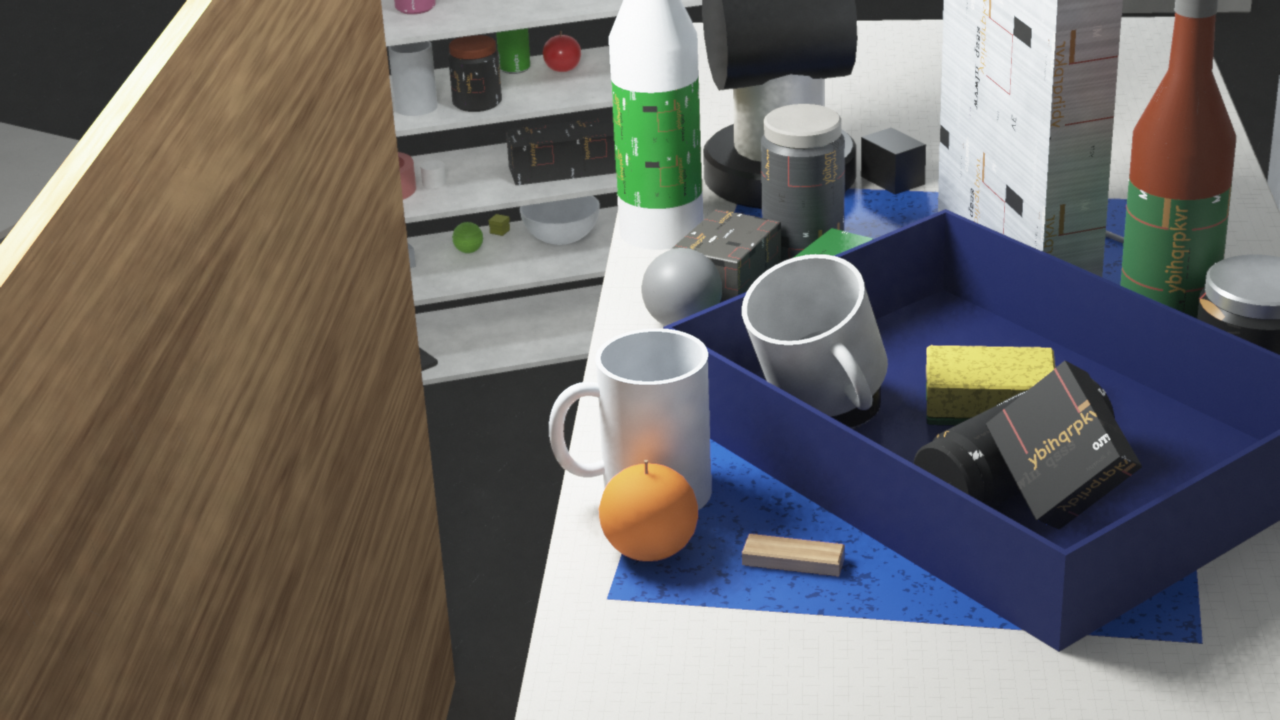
For the ball @ (680, 285) versus point (1024, 642), the deeper object is the ball @ (680, 285).
For the mug @ (810, 311) versus point (459, 109), the deeper object is point (459, 109).
For the sponge @ (979, 379) versus point (937, 121), the deeper object is point (937, 121).
For the jar @ (803, 174) versus point (813, 369), the deeper object is the jar @ (803, 174).
For point (908, 454) versus point (534, 282), the deeper object is point (534, 282).
The depth of point (281, 404) is 2.0 m.
